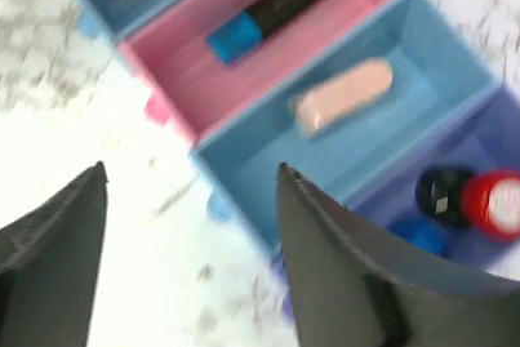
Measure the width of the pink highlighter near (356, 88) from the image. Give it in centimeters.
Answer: It's about 2.5 centimeters across.
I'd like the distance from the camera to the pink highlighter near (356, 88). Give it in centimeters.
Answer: 31.5 centimeters, roughly.
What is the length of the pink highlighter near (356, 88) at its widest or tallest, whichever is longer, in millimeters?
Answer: 66 millimeters or so.
